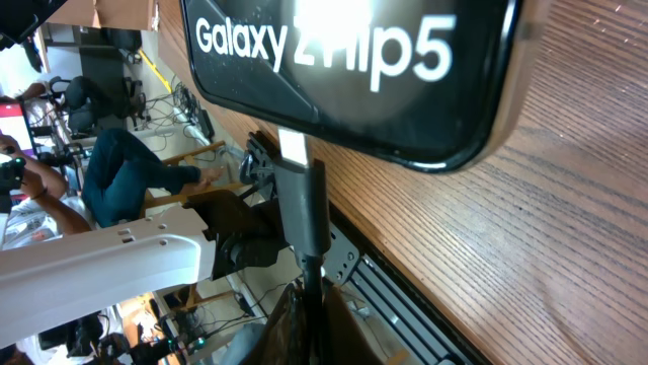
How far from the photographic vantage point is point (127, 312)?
1393 millimetres

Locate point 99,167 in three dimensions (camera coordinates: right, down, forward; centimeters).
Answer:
(-118.4, -7.2, 174.5)

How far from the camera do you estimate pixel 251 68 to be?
0.197 feet

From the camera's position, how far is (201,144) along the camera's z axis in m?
2.51

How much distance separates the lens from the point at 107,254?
10.03 inches

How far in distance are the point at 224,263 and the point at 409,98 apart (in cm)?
32.0

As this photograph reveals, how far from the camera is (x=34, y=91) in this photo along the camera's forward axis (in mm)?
2953

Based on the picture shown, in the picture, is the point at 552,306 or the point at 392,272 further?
the point at 392,272

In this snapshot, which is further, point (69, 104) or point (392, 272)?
point (69, 104)

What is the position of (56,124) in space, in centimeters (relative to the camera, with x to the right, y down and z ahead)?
(-247.3, -53.3, 303.9)

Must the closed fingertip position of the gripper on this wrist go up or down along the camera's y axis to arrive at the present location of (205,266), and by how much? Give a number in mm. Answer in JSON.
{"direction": "down", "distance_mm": 46}

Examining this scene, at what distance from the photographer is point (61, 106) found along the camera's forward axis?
119.68 inches

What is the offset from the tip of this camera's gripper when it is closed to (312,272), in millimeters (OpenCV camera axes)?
(-2, -13, -15)

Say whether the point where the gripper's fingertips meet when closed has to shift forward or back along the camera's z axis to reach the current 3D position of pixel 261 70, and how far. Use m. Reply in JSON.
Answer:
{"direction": "back", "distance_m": 0.036}

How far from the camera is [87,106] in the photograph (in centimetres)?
307.3

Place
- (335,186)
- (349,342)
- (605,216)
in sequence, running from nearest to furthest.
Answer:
(349,342) < (605,216) < (335,186)

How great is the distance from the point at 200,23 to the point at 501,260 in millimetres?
299

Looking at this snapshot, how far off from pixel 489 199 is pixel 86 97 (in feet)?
12.23

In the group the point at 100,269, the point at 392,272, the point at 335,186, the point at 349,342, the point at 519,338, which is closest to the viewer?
the point at 349,342

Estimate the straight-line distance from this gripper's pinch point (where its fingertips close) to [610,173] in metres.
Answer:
0.23

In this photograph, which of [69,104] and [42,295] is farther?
[69,104]

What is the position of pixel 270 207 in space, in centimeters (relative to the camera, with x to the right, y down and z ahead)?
(-5.8, 3.0, 38.3)

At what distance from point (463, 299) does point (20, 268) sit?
14.27 inches

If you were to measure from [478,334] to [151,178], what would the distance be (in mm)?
1692

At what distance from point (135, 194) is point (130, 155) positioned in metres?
0.27

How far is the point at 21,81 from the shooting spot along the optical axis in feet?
9.80

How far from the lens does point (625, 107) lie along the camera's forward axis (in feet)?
0.67
